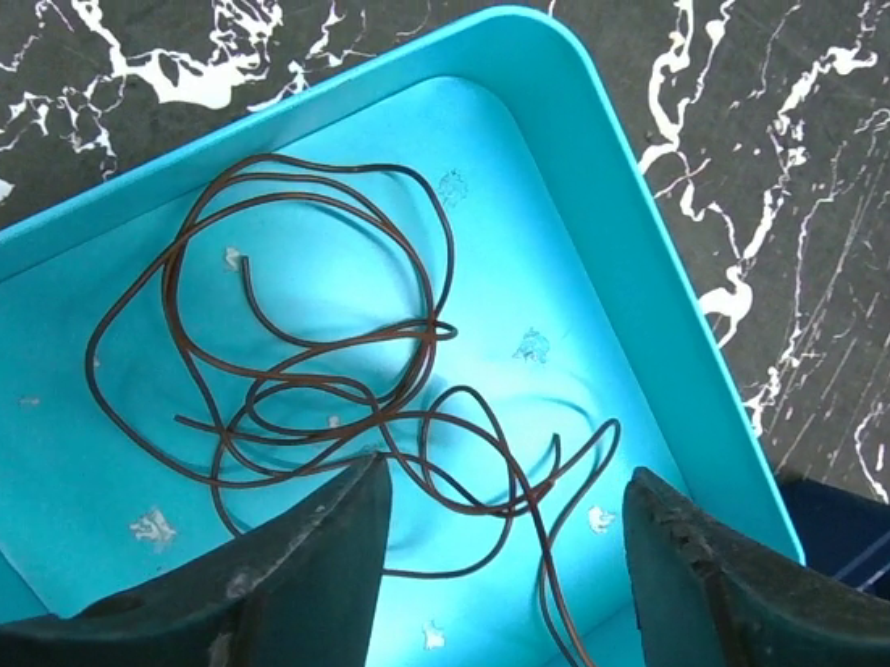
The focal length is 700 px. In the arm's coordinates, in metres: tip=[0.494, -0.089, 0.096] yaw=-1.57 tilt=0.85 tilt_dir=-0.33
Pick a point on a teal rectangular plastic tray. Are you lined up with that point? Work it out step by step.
Teal rectangular plastic tray: pixel (13, 515)
Going straight down, the gripper lands at: (424, 433)
Error right in the image ≈ -0.110 m
Error up in the image ≈ -0.017 m
Image right, in the arm's axes = (cos(yaw), sin(yaw)) = (cos(-1.57), sin(-1.57)) = (0.001, -1.000)
Image up, in the arm's axes = (-sin(yaw), cos(yaw)) = (1.000, 0.001)
Move = error right × image right + error up × image up = -0.110 × (0.001, -1.000) + (-0.017) × (1.000, 0.001) = (-0.017, 0.110) m
New position = tip + move = (0.494, -0.089) + (-0.017, 0.110) = (0.477, 0.021) m
Length of the move = √((-0.017)² + 0.110²) = 0.111 m
Lined up (within 0.02 m)? 0.111 ≥ 0.02, so no
